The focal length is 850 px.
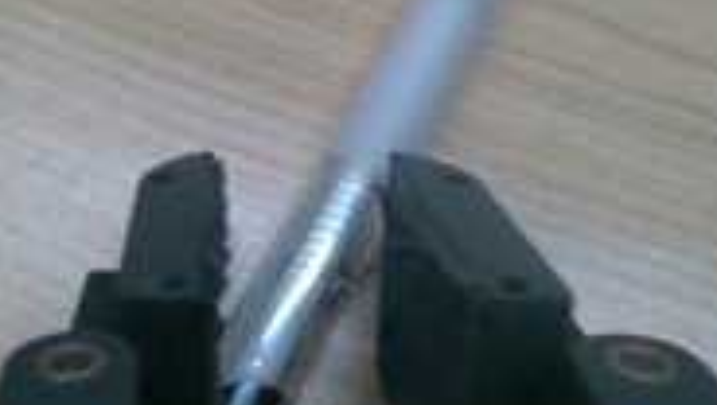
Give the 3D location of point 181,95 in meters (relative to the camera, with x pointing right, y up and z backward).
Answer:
(-0.026, 0.016, -0.120)

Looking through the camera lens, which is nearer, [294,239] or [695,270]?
[294,239]

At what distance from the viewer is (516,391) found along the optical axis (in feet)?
0.24

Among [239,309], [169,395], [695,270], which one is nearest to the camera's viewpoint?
[169,395]

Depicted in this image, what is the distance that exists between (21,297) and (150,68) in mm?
38

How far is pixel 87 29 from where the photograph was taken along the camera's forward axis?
4.80 inches

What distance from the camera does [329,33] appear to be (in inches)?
4.99

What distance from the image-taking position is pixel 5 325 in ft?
0.34

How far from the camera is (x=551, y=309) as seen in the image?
73mm

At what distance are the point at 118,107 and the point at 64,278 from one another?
0.03m

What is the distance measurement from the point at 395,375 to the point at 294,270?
16 millimetres

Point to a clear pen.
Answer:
[426, 44]

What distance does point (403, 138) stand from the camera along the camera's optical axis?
0.10 m

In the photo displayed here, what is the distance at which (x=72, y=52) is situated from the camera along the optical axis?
120 millimetres

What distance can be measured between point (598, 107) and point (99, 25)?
7.4cm

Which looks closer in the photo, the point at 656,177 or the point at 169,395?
the point at 169,395

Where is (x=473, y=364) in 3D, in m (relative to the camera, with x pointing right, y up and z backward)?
(0.009, -0.014, -0.074)

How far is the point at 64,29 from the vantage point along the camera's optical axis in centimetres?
12.1
